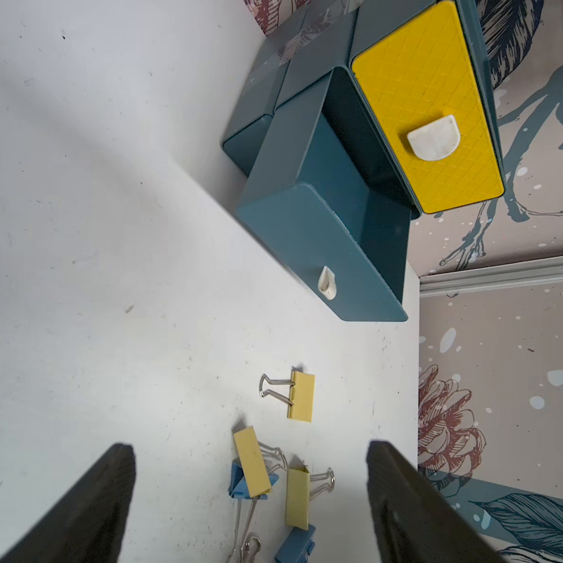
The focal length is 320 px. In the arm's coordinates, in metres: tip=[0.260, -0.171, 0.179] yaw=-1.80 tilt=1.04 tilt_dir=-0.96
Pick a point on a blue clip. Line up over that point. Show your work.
Blue clip: pixel (237, 479)
Where the gripper would land: (57, 401)
Offset right in the picture ≈ 0.158 m
Offset up in the picture ≈ -0.080 m
Picture right, in the arm's axes = (cos(yaw), sin(yaw)) = (cos(-1.80), sin(-1.80)) = (-0.227, -0.974)
Picture up, in the arm's axes = (-sin(yaw), cos(yaw)) = (0.974, -0.227)
Move = offset right * picture right + offset up * picture up = 0.158 * (-0.227, -0.974) + (-0.080) * (0.974, -0.227) = (-0.114, -0.136) m
New position = tip + move = (0.260, -0.171) + (-0.114, -0.136) = (0.146, -0.307) m
Length of the move = sqrt((-0.114)^2 + (-0.136)^2) = 0.177 m
Lined up to begin with (within 0.02 m)? 0.177 >= 0.02, so no
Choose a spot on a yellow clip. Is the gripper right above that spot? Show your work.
Yellow clip: pixel (300, 399)
Where the gripper would land: (57, 401)
Offset right in the picture ≈ 0.255 m
Offset up in the picture ≈ -0.023 m
Picture right, in the arm's axes = (cos(yaw), sin(yaw)) = (cos(-1.80), sin(-1.80)) = (-0.227, -0.974)
Picture up, in the arm's axes = (-sin(yaw), cos(yaw)) = (0.974, -0.227)
Move = offset right * picture right + offset up * picture up = 0.255 * (-0.227, -0.974) + (-0.023) * (0.974, -0.227) = (-0.080, -0.243) m
New position = tip + move = (0.260, -0.171) + (-0.080, -0.243) = (0.180, -0.414) m
Length of the move = sqrt((-0.080)^2 + (-0.243)^2) = 0.256 m
Lined up (within 0.02 m)? 0.256 >= 0.02, so no
